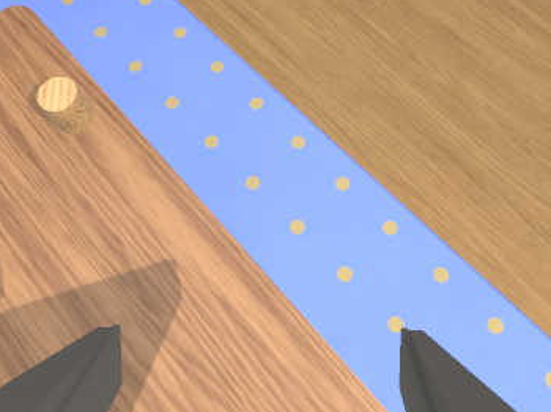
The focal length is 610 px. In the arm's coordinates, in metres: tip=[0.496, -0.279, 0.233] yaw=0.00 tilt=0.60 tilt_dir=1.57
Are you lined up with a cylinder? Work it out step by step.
Cylinder: at (65, 104)
Spot straight below the gripper: (282, 390)
Error right in the picture ≈ -0.126 m
Error up in the picture ≈ 0.146 m
Picture right, in the arm's axes = (cos(yaw), sin(yaw)) = (cos(0.00), sin(0.00)) = (1.000, 0.000)
Picture up, in the arm's axes = (-sin(yaw), cos(yaw)) = (0.000, 1.000)
Move = error right · picture right + error up · picture up = -0.126 · (1.000, 0.000) + 0.146 · (0.000, 1.000) = (-0.126, 0.146) m
New position = tip + move = (0.496, -0.279) + (-0.126, 0.146) = (0.370, -0.133) m
Distance to move = √((-0.126)² + 0.146²) = 0.193 m
Lined up (within 0.02 m)? 0.193 ≥ 0.02, so no
